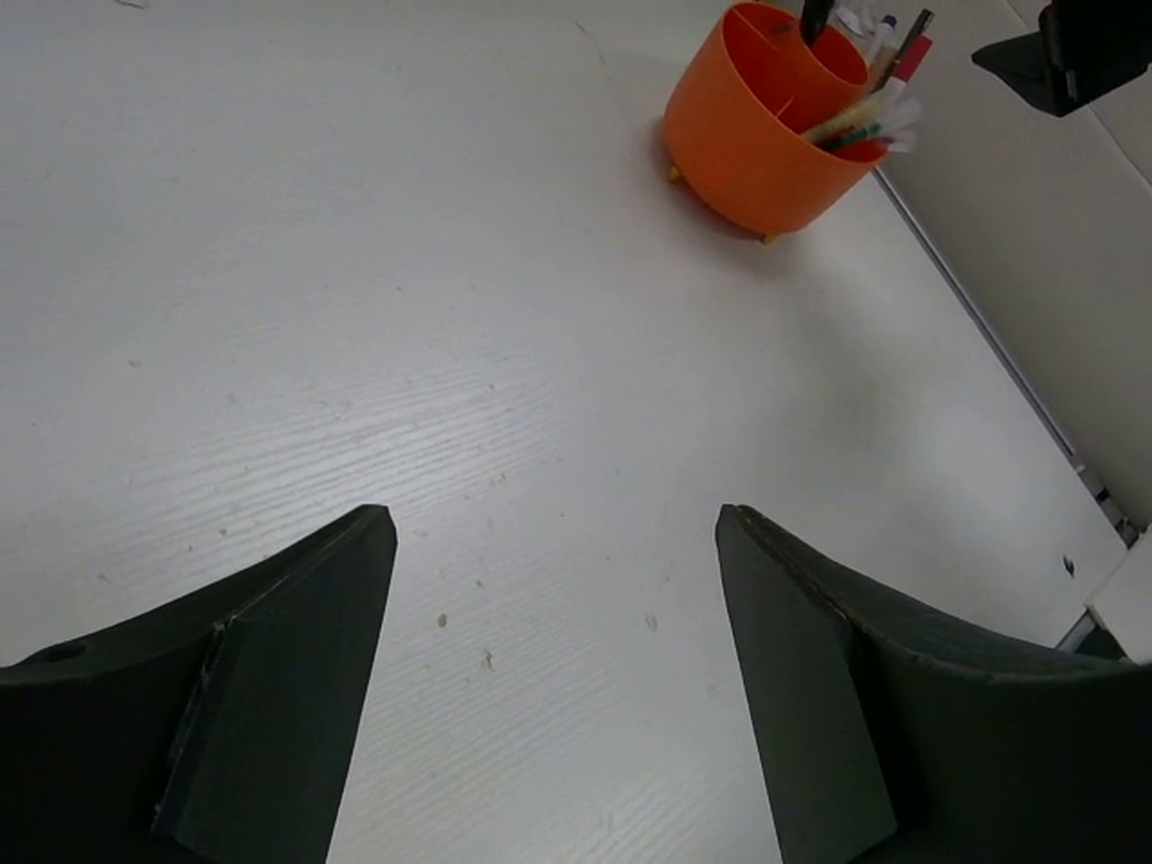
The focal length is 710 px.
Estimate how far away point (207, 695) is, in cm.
7.6
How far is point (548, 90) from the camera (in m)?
0.508
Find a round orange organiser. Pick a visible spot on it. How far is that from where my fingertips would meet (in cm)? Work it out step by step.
Where the fingertips would meet: at (553, 519), depth ≈ 14.9 cm
Round orange organiser: at (749, 94), depth ≈ 44.1 cm
Forward = object depth - fingertip depth = 44.1 - 14.9 = 29.2 cm
Right of the fingertips ≈ 11.2 cm
Down from the fingertips ≈ -23.5 cm
Straight-line distance = √(forward² + right² + down²) = √(29.2² + 11.2² + (-23.5)²) = 39.1 cm
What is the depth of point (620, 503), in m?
0.382
